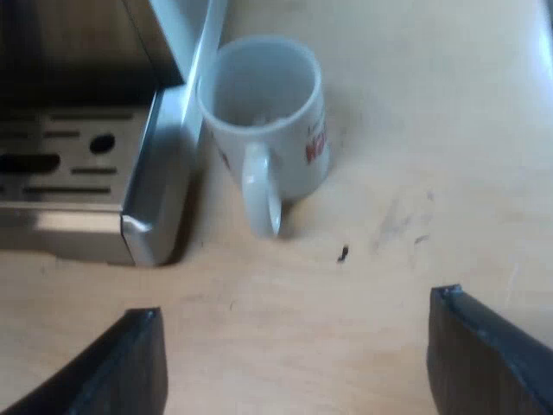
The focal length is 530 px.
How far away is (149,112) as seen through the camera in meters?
0.391

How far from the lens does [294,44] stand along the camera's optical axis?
1.161ft

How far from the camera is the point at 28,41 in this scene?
37.7cm

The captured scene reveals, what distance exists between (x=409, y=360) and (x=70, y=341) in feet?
0.757

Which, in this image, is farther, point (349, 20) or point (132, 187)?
point (349, 20)

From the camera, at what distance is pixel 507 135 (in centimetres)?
40.7

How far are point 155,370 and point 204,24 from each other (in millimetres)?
383

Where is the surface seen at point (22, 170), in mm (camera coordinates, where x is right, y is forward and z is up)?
(-188, 381, 33)

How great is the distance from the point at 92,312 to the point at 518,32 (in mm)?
413

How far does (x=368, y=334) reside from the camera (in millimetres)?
346

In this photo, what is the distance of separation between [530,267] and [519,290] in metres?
0.019

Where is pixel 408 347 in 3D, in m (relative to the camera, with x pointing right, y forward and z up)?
(0.079, 0.339, -0.084)

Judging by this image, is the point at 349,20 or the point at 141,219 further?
the point at 349,20

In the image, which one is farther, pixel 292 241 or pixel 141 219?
pixel 292 241

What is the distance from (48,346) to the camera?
0.372m

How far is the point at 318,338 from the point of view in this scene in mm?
349

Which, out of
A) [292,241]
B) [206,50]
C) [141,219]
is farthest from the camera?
[206,50]

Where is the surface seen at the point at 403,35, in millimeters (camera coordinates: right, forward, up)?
(105, 470, 161)

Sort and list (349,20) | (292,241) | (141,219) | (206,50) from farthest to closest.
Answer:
(349,20)
(206,50)
(292,241)
(141,219)

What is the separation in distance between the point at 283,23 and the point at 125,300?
11.40 inches

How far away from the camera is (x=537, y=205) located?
0.375 metres

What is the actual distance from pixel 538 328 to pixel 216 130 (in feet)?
0.780

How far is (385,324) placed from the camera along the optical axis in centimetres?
34.7
